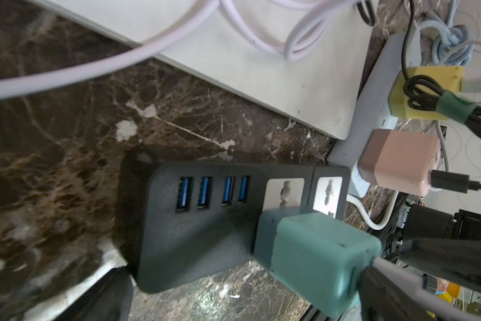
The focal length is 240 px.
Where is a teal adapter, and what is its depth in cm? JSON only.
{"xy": [316, 254], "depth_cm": 9.7}
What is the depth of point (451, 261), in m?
0.09
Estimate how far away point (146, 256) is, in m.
0.08
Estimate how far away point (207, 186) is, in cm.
9.8
